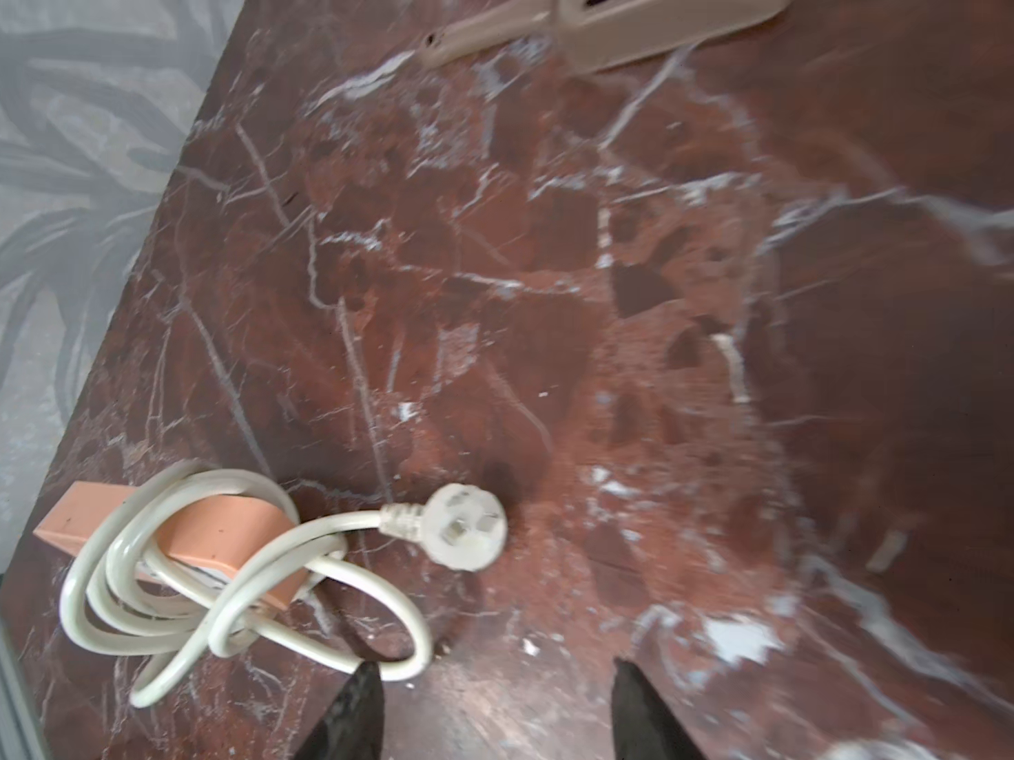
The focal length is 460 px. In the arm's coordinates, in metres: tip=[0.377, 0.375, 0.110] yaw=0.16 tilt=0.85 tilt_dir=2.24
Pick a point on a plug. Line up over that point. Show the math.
Plug: pixel (465, 526)
Going straight down, the gripper lands at: (618, 618)
Offset right in the image ≈ -0.054 m
Offset up in the image ≈ 0.031 m
Image right, in the arm's axes = (cos(yaw), sin(yaw)) = (cos(0.16), sin(0.16)) = (0.987, 0.159)
Image up, in the arm's axes = (-sin(yaw), cos(yaw)) = (-0.159, 0.987)
Move = offset right × image right + offset up × image up = -0.054 × (0.987, 0.159) + 0.031 × (-0.159, 0.987) = (-0.058, 0.022) m
New position = tip + move = (0.377, 0.375) + (-0.058, 0.022) = (0.319, 0.397) m
Length of the move = √((-0.058)² + 0.022²) = 0.062 m
Already lined up (within 0.02 m)? 0.062 ≥ 0.02, so no
